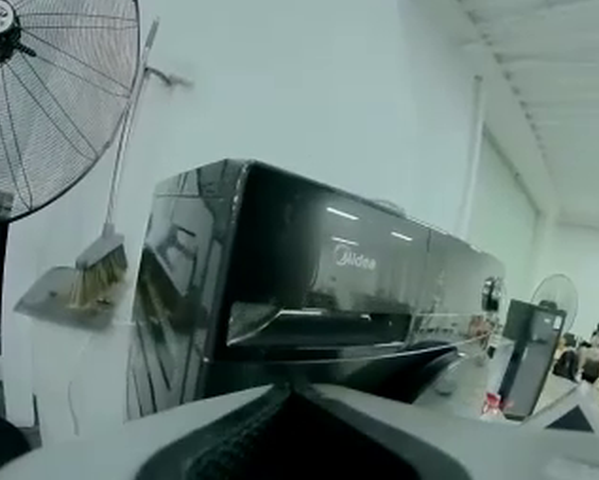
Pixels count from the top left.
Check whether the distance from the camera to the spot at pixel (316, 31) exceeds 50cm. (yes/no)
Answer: yes
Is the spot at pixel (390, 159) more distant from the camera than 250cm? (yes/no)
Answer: no
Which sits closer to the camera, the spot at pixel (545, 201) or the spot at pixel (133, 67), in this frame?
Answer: the spot at pixel (133, 67)
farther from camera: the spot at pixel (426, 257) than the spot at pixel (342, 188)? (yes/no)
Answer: no
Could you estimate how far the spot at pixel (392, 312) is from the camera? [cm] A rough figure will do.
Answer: 23cm
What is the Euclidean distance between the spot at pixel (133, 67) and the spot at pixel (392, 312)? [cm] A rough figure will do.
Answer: 85cm
